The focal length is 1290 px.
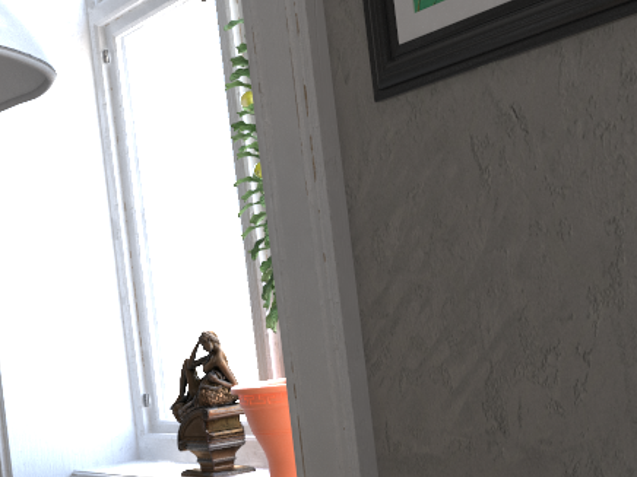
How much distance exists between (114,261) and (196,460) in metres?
0.78

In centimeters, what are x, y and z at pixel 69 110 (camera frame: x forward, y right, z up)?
(347, -67, 35)

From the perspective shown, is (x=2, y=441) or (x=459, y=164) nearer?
(x=459, y=164)

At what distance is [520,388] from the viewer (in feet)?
5.67

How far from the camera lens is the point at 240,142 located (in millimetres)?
2944

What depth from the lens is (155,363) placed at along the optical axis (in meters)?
3.44

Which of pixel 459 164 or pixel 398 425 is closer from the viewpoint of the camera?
pixel 459 164

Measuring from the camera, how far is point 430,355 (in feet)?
6.15

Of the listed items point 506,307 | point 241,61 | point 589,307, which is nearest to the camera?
point 589,307

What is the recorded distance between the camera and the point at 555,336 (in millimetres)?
1670

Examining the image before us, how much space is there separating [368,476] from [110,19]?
1.86 meters

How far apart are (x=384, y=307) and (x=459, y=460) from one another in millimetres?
262

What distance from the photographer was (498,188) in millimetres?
1741

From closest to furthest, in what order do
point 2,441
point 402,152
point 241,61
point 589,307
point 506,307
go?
point 589,307 → point 506,307 → point 402,152 → point 241,61 → point 2,441

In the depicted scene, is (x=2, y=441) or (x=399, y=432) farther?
(x=2, y=441)

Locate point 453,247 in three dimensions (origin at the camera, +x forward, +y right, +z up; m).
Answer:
(1.82, 0.19, -0.01)

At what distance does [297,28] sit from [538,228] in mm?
566

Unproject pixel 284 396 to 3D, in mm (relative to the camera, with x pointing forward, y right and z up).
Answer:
(2509, -67, -308)

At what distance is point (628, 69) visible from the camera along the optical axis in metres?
1.55

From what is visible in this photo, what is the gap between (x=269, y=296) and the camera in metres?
2.65

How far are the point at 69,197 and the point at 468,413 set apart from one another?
1.88 meters

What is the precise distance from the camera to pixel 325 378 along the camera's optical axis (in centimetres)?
204

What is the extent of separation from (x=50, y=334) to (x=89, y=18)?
872 mm
